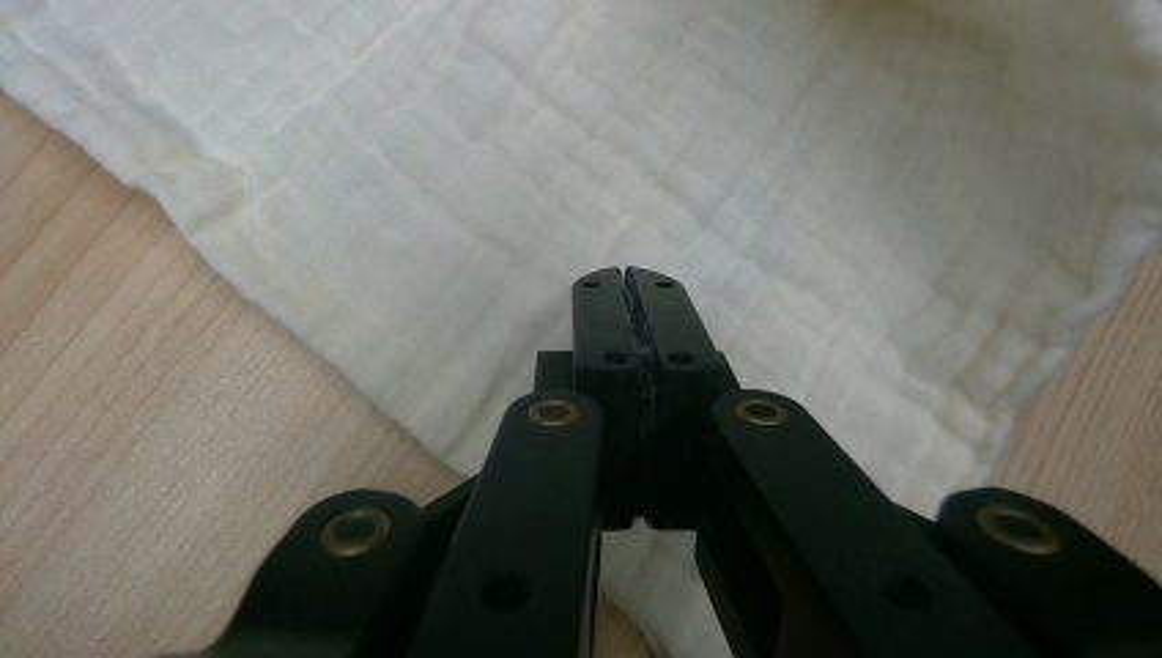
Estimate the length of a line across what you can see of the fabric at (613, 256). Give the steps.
Actual size ≈ 19.0 cm
Edge pixels: (204, 256), (1138, 256)
Apparent size = 1138 − 204 = 934 px
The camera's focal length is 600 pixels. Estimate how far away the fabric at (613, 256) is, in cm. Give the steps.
Distance = focal length × actual size / apparent size = 600 × 19.0 / 934 = 12.2 cm
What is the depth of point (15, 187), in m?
0.11
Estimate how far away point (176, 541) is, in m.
0.10
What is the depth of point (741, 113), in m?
0.13
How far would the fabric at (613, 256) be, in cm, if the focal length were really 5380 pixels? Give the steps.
Distance = focal length × actual size / apparent size = 5380 × 19.0 / 934 = 109.4 cm
